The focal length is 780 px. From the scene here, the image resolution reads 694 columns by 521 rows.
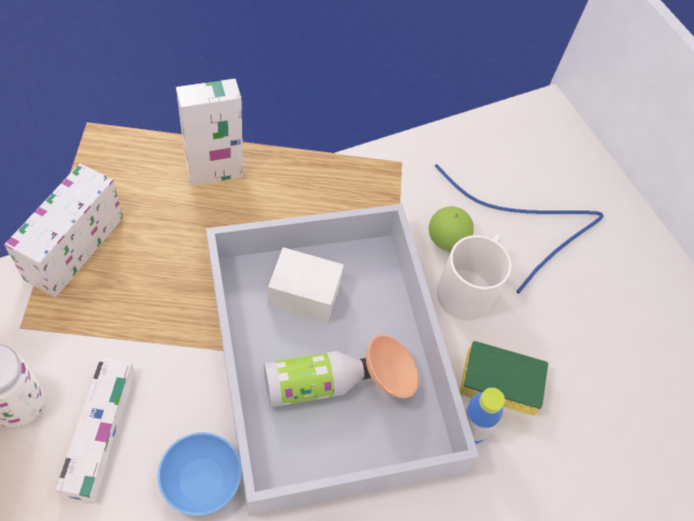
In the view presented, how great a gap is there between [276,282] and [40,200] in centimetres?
134.9

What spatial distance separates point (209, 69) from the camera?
2.522m

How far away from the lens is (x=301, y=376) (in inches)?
41.23

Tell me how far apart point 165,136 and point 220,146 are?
0.526 feet

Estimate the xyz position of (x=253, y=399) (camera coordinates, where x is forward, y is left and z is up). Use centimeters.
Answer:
(108.7, 13.1, -19.5)

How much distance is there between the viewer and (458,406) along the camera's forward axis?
3.397ft

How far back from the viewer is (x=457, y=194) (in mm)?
1309

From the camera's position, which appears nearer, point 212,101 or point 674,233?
point 212,101

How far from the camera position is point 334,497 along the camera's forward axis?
1025 mm

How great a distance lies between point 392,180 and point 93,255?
0.496 metres

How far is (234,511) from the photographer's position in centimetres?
101.2

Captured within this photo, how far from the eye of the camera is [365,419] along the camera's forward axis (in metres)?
1.089

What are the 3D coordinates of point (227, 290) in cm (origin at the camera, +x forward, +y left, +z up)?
(117.0, 17.9, -4.6)

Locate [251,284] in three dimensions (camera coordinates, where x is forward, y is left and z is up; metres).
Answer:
(1.180, 0.146, -0.036)

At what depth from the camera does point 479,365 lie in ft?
3.653

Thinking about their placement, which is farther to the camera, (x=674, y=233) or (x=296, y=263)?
(x=674, y=233)

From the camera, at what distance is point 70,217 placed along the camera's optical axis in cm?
109.4

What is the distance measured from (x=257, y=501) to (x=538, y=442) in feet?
1.346

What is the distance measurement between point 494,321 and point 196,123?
1.770ft

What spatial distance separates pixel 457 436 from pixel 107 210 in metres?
0.606
